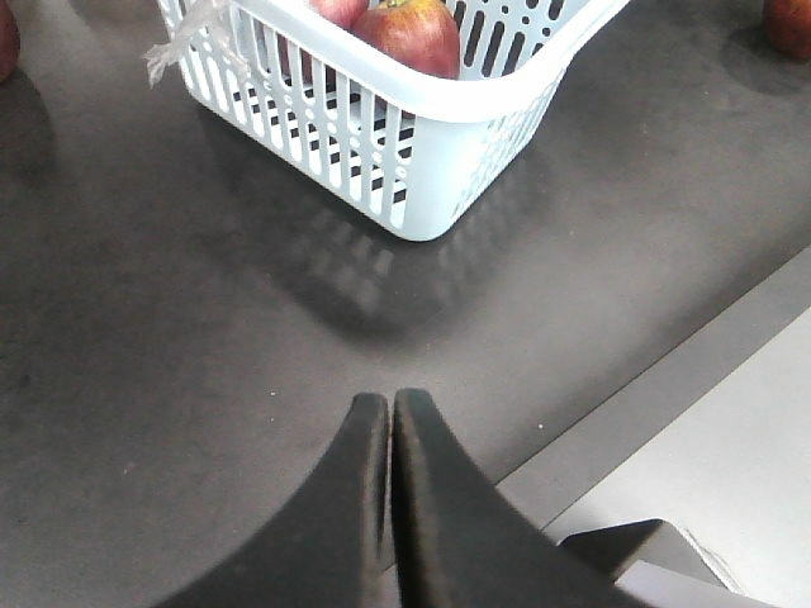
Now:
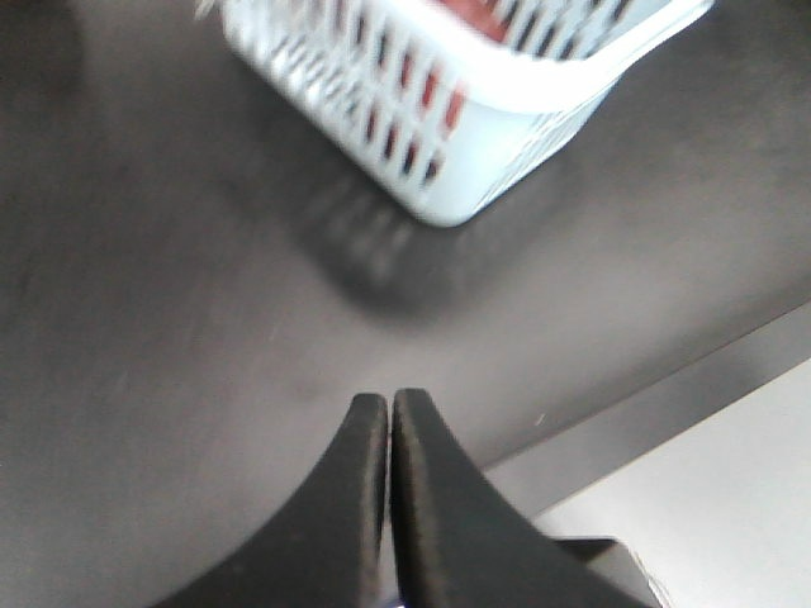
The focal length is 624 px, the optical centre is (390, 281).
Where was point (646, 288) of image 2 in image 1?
[631, 273]
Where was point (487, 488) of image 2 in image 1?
on the gripper
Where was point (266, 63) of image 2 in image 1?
[225, 116]
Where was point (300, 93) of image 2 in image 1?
[265, 137]
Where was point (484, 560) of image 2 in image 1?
on the gripper
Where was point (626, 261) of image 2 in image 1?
[607, 250]
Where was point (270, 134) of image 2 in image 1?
[240, 184]
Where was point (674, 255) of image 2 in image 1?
[654, 235]
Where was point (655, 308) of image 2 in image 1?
[642, 292]
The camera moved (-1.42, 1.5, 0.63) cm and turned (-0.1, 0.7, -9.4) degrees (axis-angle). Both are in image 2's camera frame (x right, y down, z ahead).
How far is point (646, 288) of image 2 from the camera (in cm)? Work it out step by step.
In image 1: (631, 273)
Lens distortion: small
Corrected for the turn = (631, 273) rotated by (0.1, -0.7, 9.4) degrees = (620, 311)
Parallax in x = 620 - 646 = -26 px
Pixels from centre = 620 - 390 = 230 px
Depth = (focal length * move right - pixels from centre * move ahead) / parallax = (624 * (-1.42) - 230 * 0.63) / (-26) = (-886.08 - 144.9) / (-26) = -1030.98 / (-26) = 39.7 cm
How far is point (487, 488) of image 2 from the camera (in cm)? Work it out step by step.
In image 1: it moves with the camera, so can't triangulate
Depth by eye ~ 8.4 cm
